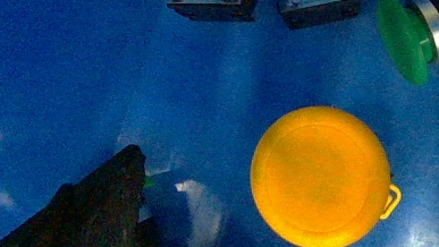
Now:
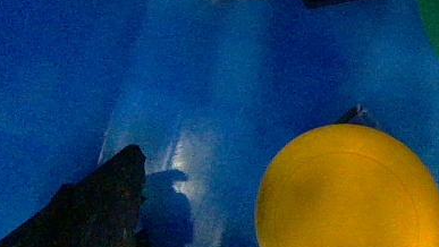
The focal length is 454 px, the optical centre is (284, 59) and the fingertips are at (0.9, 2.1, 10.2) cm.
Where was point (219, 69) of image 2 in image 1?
[216, 82]
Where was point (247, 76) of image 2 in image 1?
[240, 87]
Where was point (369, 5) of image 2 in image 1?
[339, 26]
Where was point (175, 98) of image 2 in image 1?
[178, 108]
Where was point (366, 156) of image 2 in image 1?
[331, 129]
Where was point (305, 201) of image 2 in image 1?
[287, 161]
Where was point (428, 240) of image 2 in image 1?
[377, 189]
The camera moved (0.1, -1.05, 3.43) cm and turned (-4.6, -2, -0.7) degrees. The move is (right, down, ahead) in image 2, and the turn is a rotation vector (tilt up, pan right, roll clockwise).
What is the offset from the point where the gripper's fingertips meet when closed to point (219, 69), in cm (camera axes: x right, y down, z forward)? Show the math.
In image 1: (216, 82)
Lens distortion: small
Corrected for the turn = (216, 82) rotated by (4.6, 2, 0.7) degrees = (232, 45)
Parallax in y = 45 - 69 = -24 px
Pixels from centre = 45 - 59 = -14 px
Depth = (focal length × move down - pixels from centre × move ahead) / parallax = (454 × (-1.05) - (-14) × 3.43) / (-24) = (-476.7 - (-48.02)) / (-24) = -428.68 / (-24) = 17.9 cm
Right of the camera = (x - centre x) × depth / focal length = (219 - 284) × 17.9 / 454 = -2.6 cm
Down from the camera = (y - centre y) × depth / focal length = (69 - 59) × 17.9 / 454 = 0.4 cm
From the fingertips = (right, down, depth) - fingertips = (-2.6, 0.4, 17.9) - (0.9, 2.1, 10.2) = (-3.5, -1.7, 7.7) cm
Between the fingers? no
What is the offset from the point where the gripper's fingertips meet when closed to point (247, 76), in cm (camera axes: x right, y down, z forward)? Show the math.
In image 1: (240, 87)
Lens distortion: small
Corrected for the turn = (240, 87) rotated by (4.6, 2, 0.7) degrees = (256, 50)
Parallax in y = 50 - 76 = -26 px
Pixels from centre = 50 - 59 = -9 px
Depth = (focal length × move down - pixels from centre × move ahead) / parallax = (454 × (-1.05) - (-9) × 3.43) / (-26) = (-476.7 - (-30.87)) / (-26) = -445.83 / (-26) = 17.1 cm
Right of the camera = (x - centre x) × depth / focal length = (247 - 284) × 17.1 / 454 = -1.4 cm
Down from the camera = (y - centre y) × depth / focal length = (76 - 59) × 17.1 / 454 = 0.6 cm
From the fingertips = (right, down, depth) - fingertips = (-1.4, 0.6, 17.1) - (0.9, 2.1, 10.2) = (-2.3, -1.5, 6.9) cm
Between the fingers? no
